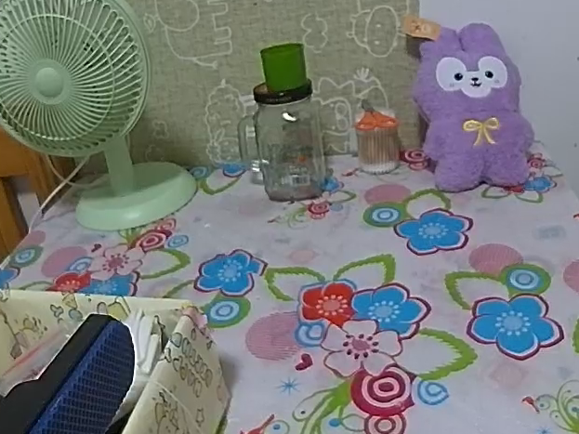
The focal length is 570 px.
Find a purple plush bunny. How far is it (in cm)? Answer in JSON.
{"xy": [478, 139], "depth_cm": 67.9}
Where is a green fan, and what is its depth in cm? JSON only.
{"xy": [59, 52], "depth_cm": 54.4}
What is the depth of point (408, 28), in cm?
75.9
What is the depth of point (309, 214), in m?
0.679
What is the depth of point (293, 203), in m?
0.705
